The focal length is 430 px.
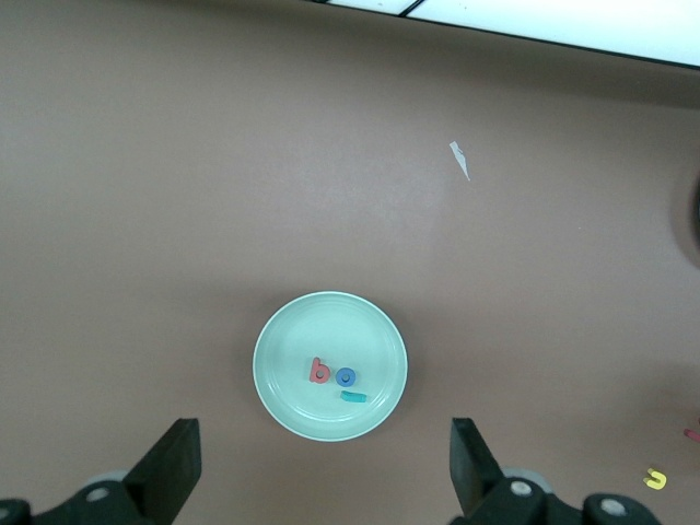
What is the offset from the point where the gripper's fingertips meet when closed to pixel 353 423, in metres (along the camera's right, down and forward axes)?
(0.011, 0.145, 0.395)

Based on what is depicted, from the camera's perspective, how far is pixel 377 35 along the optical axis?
1.758 ft

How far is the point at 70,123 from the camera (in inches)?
21.22

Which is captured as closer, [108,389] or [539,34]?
[539,34]

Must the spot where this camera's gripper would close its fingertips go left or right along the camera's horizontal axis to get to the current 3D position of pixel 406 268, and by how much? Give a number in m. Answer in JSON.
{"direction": "right", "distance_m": 0.080}

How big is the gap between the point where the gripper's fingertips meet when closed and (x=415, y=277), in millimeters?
411

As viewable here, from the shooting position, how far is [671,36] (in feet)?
1.61

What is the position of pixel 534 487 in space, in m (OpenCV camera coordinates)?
(0.045, 0.055, 0.104)

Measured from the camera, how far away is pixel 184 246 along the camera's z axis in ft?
1.82

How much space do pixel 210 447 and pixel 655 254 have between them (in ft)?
2.15

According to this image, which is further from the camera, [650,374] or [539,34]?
[650,374]

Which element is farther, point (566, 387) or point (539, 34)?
point (566, 387)

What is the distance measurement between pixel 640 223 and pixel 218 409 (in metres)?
0.62

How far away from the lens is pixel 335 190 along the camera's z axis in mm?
551

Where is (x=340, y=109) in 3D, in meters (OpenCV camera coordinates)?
(-0.016, -0.202, 0.543)

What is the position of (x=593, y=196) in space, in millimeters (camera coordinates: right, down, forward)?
(317, -94, 556)

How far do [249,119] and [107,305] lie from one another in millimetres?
309

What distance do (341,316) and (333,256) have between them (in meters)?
0.08

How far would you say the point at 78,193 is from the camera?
546mm

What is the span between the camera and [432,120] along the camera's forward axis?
0.55 meters

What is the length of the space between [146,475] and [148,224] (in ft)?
1.63

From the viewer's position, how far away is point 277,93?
0.54m

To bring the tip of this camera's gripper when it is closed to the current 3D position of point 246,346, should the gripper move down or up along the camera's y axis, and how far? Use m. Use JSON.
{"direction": "down", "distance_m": 0.043}

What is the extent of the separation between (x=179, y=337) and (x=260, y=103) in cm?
32.4

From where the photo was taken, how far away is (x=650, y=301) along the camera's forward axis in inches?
22.37
